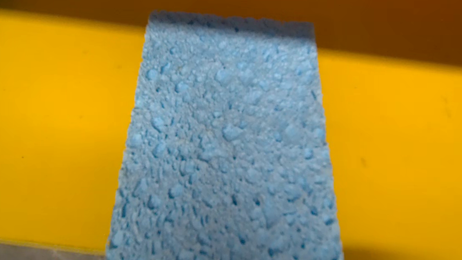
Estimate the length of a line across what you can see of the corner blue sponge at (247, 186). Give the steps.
True size ~ 7.4 cm
Endpoints: (119, 180), (333, 190)
Size in the image = sqrt((333 - 119)**2 + (190 - 180)**2) = 214 px
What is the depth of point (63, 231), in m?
0.10
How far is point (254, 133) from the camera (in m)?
0.11
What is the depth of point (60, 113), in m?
0.12
